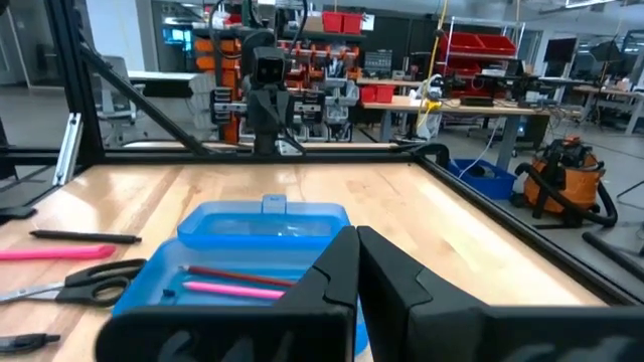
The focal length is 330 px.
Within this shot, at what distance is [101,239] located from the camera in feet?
1.35

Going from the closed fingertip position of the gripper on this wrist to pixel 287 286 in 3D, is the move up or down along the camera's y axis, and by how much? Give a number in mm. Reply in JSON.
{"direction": "down", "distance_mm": 92}

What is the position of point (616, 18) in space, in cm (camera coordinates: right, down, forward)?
(403.6, -225.9, 447.6)

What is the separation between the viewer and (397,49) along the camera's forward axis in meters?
3.91

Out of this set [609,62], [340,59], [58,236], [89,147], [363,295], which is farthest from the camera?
[609,62]

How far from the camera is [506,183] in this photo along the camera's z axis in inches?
99.92

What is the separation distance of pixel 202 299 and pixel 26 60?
5669 millimetres

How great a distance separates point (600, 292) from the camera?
1.185 ft

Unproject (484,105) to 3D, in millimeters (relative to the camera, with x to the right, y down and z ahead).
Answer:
(1253, -602, 2527)

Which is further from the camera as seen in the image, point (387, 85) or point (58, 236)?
point (387, 85)

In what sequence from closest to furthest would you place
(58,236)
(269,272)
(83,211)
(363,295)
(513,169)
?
(363,295) < (269,272) < (58,236) < (83,211) < (513,169)

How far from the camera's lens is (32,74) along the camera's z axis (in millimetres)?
4278

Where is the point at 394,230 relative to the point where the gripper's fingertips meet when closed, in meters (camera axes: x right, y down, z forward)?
(0.094, 0.052, 0.368)

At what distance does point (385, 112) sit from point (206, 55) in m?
1.40

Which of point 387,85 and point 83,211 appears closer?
point 83,211

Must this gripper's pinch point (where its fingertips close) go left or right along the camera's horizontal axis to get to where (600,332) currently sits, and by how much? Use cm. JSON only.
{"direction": "right", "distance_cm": 1.8}

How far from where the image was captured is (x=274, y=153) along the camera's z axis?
28.98 inches

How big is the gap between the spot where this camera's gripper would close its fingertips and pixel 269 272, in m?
0.29

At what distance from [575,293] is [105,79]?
2.621 ft

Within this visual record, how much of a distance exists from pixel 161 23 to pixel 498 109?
4.04m

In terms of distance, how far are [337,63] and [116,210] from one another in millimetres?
1805

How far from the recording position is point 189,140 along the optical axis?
27.25 inches

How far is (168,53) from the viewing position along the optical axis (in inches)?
166.15

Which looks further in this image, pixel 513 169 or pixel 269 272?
pixel 513 169

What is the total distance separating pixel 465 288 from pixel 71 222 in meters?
0.52

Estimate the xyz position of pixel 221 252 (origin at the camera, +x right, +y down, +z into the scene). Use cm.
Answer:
(-12.0, 8.3, 38.5)

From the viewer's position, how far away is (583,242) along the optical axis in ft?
6.83
